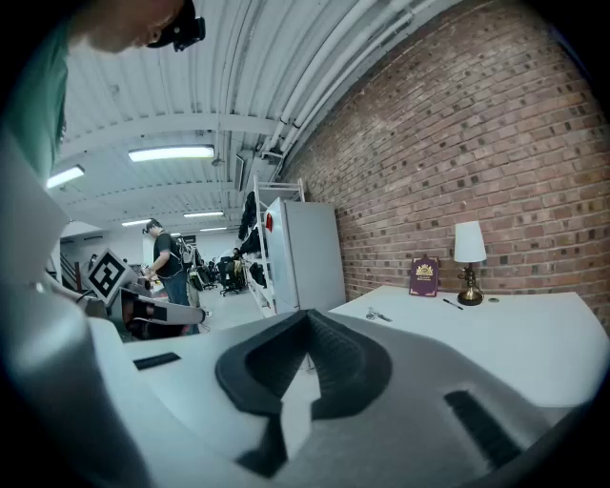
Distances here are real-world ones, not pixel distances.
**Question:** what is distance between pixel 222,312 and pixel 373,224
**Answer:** Just about 3.182 metres.

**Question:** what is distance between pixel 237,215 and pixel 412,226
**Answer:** Just about 4.183 metres.

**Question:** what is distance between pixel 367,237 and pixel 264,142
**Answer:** Just about 1.923 metres.

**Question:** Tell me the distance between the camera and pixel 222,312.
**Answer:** Depth: 2.585 metres.

